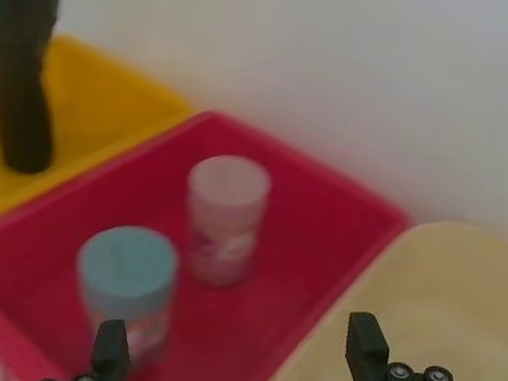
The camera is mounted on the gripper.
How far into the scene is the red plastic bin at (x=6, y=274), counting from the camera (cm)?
33.8 centimetres
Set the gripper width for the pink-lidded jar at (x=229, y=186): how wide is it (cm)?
4.7 centimetres
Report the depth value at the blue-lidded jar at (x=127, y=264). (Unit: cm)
28.5 centimetres
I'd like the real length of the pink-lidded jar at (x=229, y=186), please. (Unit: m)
0.094 metres
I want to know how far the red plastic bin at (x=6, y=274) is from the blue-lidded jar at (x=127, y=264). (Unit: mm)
103 millimetres
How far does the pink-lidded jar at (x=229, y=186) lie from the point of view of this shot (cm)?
34.4 centimetres
